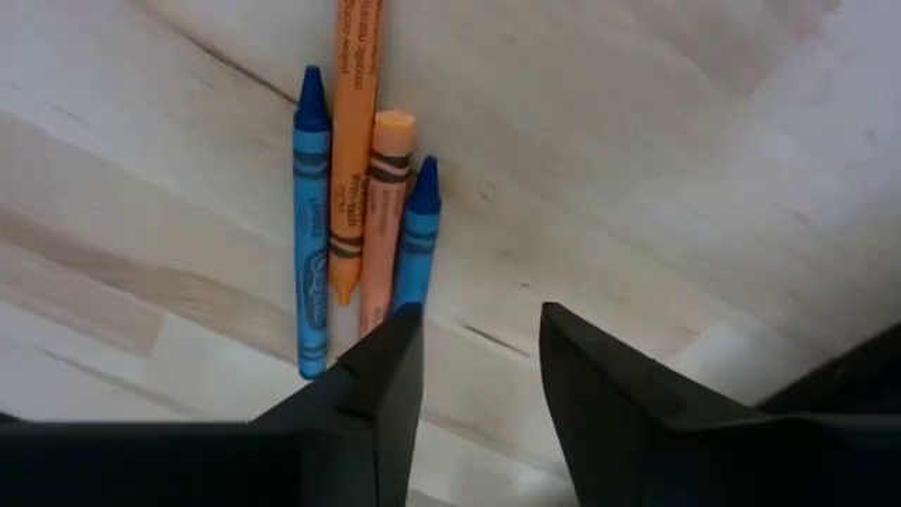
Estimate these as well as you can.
Say how far the tool tip is from the blue crayon located at (424,203). No need to be exact. Spell it out. Three centimetres
For the fingers to point straight at the orange crayon located at (392,133), how much horizontal and vertical travel is needed? No need to be exact. Spell it out. Two centimetres to the left and four centimetres up
